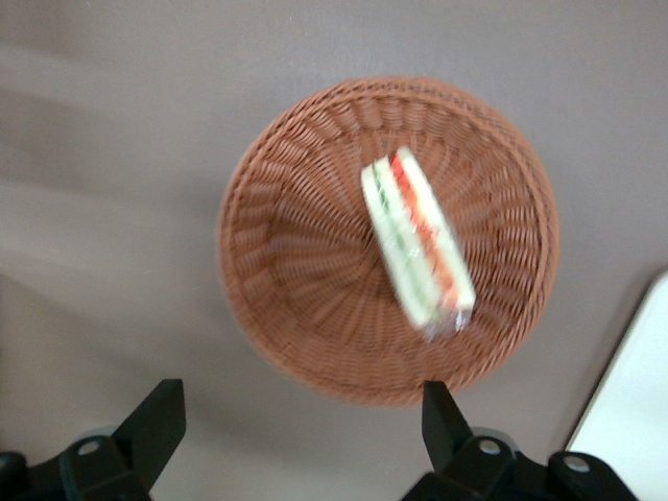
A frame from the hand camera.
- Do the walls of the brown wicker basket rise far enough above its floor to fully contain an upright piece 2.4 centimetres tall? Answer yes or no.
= Yes.
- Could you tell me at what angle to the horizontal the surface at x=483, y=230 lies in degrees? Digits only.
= 8
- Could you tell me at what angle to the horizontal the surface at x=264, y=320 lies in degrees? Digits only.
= 55
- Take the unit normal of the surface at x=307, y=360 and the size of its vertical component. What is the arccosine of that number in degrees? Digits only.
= 53
